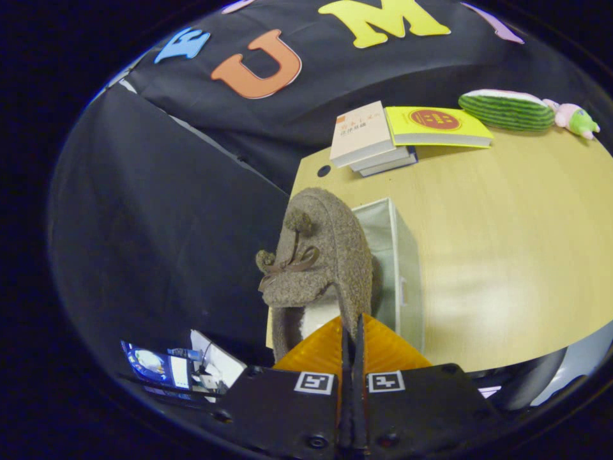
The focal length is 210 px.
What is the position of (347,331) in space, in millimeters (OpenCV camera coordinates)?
(23, 73, 116)

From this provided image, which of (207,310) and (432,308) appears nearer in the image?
(432,308)

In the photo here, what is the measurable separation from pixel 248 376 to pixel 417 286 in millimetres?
337

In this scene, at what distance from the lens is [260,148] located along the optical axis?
0.915 m

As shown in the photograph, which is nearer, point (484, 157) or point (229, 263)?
point (484, 157)

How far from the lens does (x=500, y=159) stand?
0.310 meters

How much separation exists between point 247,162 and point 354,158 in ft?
2.300

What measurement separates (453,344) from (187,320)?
1004mm

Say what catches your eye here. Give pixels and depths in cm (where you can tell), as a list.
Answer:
- brown felt shoe [318, 255]
- white storage box [398, 255]: 23.7 cm
- green striped plush [506, 110]
- wooden table [510, 243]: 24.5 cm
- yellow book [437, 124]: 38.1 cm

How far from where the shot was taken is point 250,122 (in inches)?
30.19

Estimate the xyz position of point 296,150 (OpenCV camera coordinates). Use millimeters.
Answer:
(-61, -417, 905)

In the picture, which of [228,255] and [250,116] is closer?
[250,116]

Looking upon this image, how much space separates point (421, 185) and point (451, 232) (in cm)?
16.5

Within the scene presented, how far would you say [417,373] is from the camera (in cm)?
5.6

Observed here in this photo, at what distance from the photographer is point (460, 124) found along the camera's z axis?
0.361 m

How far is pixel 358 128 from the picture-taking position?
0.513 metres

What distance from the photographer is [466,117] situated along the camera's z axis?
0.373 m

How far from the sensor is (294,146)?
0.883 m
